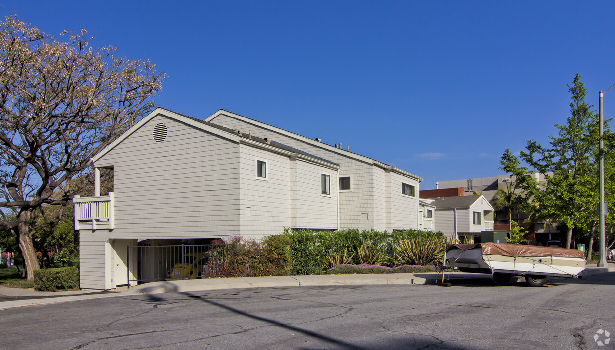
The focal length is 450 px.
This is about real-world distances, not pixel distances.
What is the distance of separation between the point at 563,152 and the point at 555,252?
13988mm

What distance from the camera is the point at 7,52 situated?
21.1 meters

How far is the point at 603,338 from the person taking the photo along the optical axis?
748 centimetres

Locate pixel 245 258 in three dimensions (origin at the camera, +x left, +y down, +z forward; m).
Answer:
(2.37, 3.18, 17.34)

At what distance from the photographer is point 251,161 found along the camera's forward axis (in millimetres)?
19312

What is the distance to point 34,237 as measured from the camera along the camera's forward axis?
30281 mm

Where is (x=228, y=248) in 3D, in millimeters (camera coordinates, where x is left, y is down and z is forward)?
(3031, 2821, 17453)

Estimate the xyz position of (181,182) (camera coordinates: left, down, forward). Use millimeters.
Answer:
(5591, 319, 20047)

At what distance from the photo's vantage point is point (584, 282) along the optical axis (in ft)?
56.4

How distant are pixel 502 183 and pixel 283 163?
57.5 m

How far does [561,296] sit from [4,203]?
2611 centimetres

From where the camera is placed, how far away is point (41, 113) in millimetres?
22891

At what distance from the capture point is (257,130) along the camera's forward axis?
29.0 metres

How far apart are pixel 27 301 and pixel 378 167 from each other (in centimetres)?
1822

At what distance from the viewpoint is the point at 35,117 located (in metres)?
22.9

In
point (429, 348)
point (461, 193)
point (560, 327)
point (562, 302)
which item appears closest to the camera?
point (429, 348)

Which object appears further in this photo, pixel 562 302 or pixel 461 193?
pixel 461 193

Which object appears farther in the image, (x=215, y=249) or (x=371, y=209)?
(x=371, y=209)

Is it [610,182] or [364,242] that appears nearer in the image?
[364,242]

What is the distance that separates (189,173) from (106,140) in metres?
11.2

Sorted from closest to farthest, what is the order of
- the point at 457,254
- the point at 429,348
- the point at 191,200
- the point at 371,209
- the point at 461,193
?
the point at 429,348 → the point at 457,254 → the point at 191,200 → the point at 371,209 → the point at 461,193

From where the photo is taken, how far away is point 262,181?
20016 millimetres

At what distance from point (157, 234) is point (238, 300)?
33.2 ft
